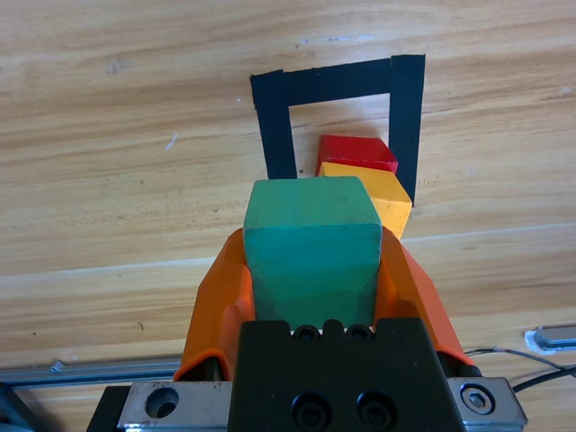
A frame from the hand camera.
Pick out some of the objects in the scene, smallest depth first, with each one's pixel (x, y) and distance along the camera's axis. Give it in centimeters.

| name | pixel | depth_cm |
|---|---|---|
| yellow block | [393, 205] | 16.4 |
| red block | [364, 152] | 20.5 |

